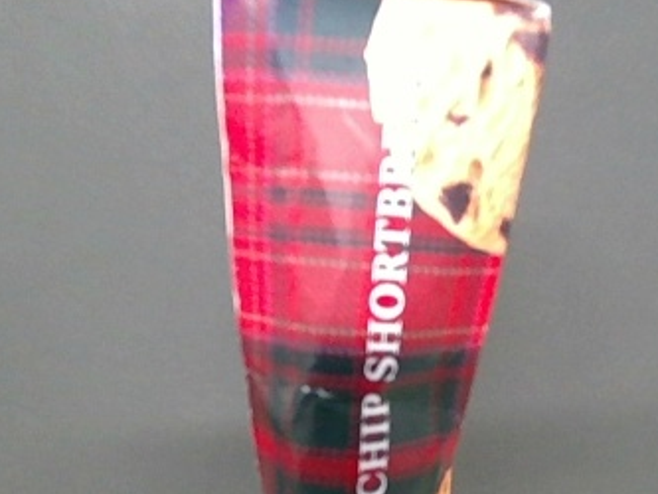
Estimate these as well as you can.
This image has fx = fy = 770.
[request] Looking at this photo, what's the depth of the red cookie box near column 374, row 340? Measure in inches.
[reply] around 3.5 inches
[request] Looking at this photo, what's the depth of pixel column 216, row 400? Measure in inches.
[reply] around 14.2 inches
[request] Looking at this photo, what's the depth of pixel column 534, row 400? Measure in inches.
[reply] around 14.0 inches
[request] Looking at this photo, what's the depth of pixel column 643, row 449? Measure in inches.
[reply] around 14.0 inches
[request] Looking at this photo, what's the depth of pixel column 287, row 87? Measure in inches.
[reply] around 3.5 inches
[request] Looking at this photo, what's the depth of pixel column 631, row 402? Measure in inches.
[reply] around 14.0 inches
